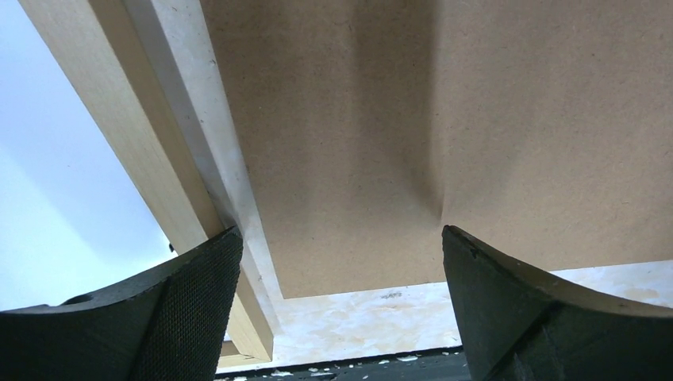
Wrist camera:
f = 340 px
Question: Left of the end effector or right of it, where's the wood strip at (85,28)?
[1] right [2] left
Answer: [2]

Question: distance camera the wood strip at (85,28)
[1] 9 centimeters [2] 13 centimeters
Answer: [1]

